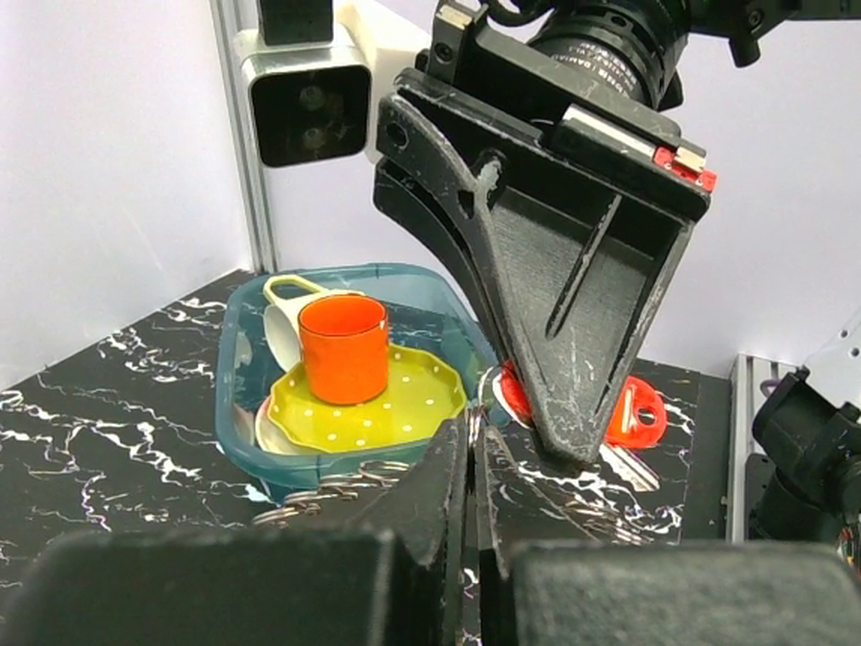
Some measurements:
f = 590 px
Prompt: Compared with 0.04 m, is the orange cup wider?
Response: yep

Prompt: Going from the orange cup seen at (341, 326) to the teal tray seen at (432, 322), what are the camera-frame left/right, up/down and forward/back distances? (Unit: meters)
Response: 0.079 m to the right, 0.016 m up, 0.159 m forward

